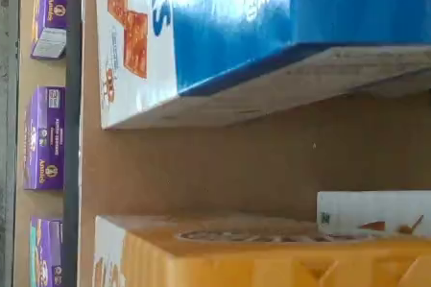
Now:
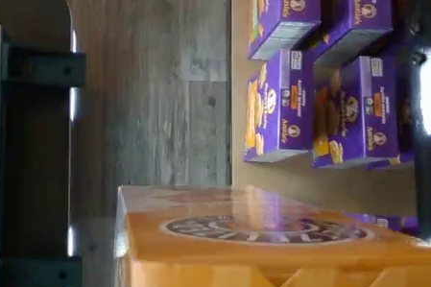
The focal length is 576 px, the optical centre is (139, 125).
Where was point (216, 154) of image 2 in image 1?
[8, 55]
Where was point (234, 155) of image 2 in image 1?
[21, 52]
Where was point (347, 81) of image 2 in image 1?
out of view
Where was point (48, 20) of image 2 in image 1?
out of view
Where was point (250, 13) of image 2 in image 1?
out of view
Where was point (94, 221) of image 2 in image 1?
out of view
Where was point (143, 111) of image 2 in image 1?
out of view
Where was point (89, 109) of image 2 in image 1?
out of view
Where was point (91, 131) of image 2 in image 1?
out of view
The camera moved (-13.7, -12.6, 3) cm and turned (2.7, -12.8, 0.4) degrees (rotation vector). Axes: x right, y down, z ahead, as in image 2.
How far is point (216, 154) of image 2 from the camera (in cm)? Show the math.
Match in image 1: (8, 55)
Lens distortion: small
Without the rotation = (8, 55) rotated by (-2.7, 12.8, -0.4) degrees = (139, 84)
Parallax in x = 139 - 216 = -77 px
Pixels from centre = 139 - 139 = 0 px
Depth = (focal length * move right - pixels from centre * move ahead) / parallax = (576 * (-13.7) - 0 * 3) / (-77) = (-7891.2 - 0) / (-77) = -7891.2 / (-77) = 102.5 cm
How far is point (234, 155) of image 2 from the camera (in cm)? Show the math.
Match in image 1: (21, 52)
Lens distortion: small
Without the rotation = (21, 52) rotated by (-2.7, 12.8, -0.4) degrees = (151, 81)
Parallax in x = 151 - 234 = -83 px
Pixels from centre = 151 - 139 = 12 px
Depth = (focal length * move right - pixels from centre * move ahead) / parallax = (576 * (-13.7) - 12 * 3) / (-83) = (-7891.2 - 36) / (-83) = -7927.2 / (-83) = 95.5 cm
